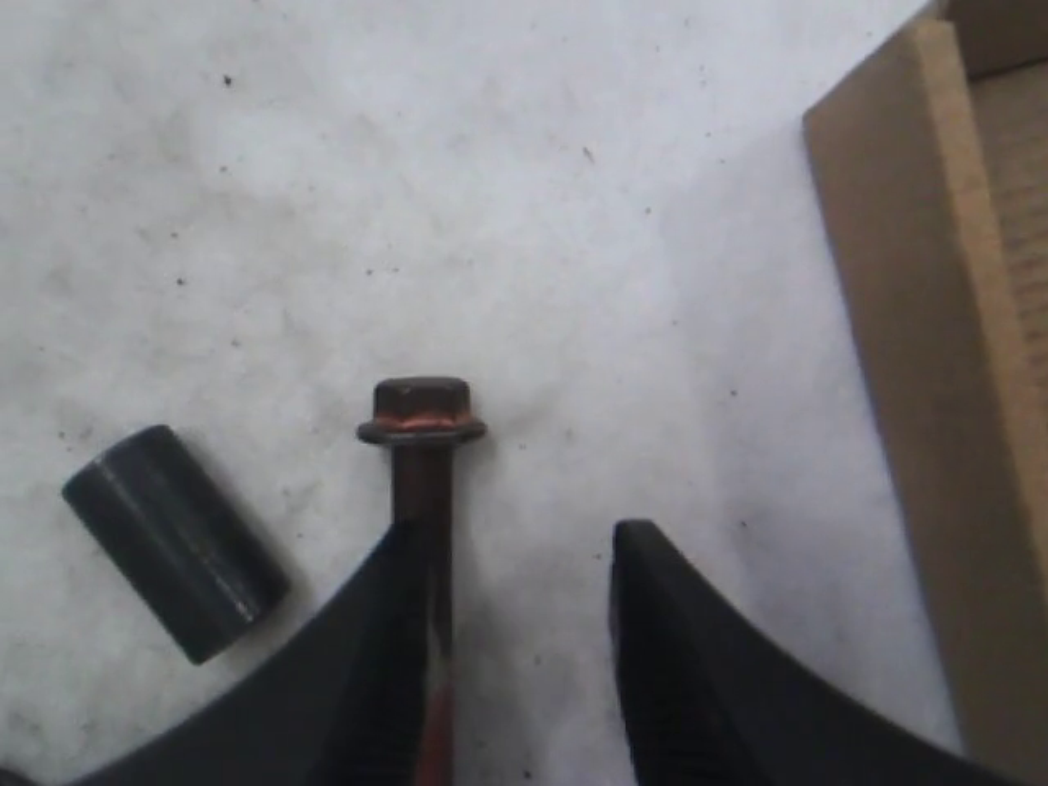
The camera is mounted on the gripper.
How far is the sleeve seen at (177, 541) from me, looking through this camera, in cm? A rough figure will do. Its depth is about 12 cm.
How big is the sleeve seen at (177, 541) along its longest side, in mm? Around 34 mm long.
